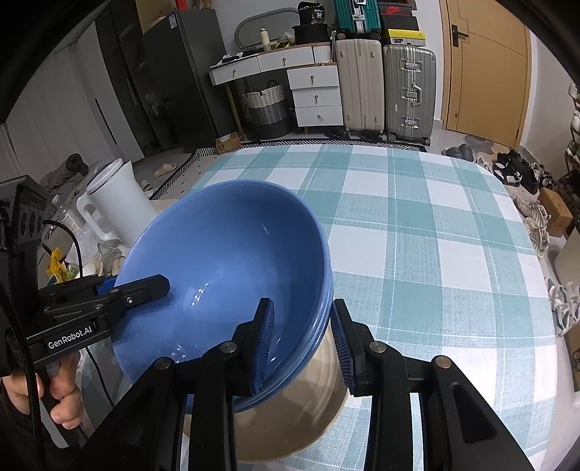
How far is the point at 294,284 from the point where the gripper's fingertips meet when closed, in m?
0.03

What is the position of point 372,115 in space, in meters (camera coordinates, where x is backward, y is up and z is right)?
(-1.276, 0.936, 0.494)

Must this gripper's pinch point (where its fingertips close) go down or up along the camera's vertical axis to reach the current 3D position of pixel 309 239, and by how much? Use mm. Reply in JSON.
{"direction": "up", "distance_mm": 44}

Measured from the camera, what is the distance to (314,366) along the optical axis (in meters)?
0.18

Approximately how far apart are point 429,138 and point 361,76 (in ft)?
2.12

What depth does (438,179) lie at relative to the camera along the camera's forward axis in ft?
1.11

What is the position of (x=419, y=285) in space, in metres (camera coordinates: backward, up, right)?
(-0.224, -0.040, 0.135)

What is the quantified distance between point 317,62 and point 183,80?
1.12 meters

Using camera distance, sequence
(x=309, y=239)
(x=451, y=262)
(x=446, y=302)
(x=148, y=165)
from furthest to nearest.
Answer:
(x=148, y=165)
(x=451, y=262)
(x=446, y=302)
(x=309, y=239)

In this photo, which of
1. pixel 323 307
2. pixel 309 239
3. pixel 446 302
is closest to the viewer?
pixel 323 307

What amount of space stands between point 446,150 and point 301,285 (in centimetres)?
156.5

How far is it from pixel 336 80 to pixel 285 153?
1.16 meters

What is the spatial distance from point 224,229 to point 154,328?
10.4 cm

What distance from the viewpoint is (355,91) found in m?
1.16

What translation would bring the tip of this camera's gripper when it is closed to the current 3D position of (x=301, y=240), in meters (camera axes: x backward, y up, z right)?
(-0.019, 0.043, 0.000)

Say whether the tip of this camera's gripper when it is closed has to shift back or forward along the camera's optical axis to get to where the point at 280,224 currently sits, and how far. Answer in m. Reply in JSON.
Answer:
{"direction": "forward", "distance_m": 0.034}

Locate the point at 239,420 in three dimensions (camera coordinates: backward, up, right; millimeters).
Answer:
(-153, -155, -56)

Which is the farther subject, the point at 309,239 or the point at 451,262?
the point at 451,262

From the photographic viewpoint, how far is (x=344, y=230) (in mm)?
294

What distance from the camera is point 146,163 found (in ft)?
6.96

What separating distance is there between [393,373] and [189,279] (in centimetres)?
17.7

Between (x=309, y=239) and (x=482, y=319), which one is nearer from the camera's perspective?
(x=309, y=239)

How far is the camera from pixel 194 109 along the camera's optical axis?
148.6 cm

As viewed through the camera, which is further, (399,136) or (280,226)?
(399,136)

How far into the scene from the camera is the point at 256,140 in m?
1.70

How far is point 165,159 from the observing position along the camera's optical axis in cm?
197.8

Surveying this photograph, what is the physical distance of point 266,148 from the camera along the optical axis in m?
0.51
